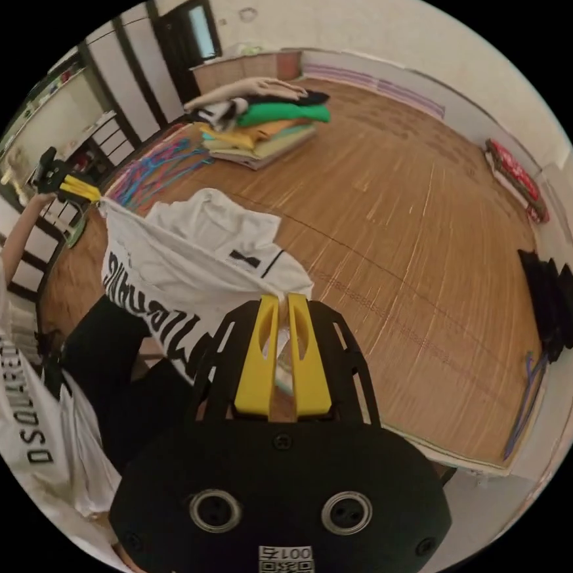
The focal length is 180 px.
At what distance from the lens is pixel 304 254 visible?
387 mm

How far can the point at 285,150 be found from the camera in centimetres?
51.3

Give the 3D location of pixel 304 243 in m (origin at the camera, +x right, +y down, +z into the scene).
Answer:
(0.041, -0.095, 0.397)

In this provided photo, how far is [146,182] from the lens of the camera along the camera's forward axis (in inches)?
21.37

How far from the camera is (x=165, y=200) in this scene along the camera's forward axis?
0.485 metres

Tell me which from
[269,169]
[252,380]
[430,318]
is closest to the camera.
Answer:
[252,380]

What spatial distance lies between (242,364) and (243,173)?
582 millimetres

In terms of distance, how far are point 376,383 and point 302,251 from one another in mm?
302

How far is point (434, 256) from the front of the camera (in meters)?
0.375

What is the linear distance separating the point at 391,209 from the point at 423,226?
0.100 metres

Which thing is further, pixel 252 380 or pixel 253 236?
pixel 253 236

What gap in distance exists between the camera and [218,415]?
0.167 feet

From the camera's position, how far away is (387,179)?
0.477 meters

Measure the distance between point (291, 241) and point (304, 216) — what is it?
0.258 ft

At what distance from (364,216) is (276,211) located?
220mm

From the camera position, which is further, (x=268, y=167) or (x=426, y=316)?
(x=268, y=167)

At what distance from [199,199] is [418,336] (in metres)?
0.612

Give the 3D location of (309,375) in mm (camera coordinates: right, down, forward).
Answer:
(9, 35, 67)

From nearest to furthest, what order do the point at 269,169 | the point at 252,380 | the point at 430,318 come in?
the point at 252,380 → the point at 430,318 → the point at 269,169

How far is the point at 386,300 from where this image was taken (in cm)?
34.3

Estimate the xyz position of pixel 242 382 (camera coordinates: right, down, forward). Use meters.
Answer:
(-0.017, 0.037, 0.064)

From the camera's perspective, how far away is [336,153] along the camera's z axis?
526 millimetres
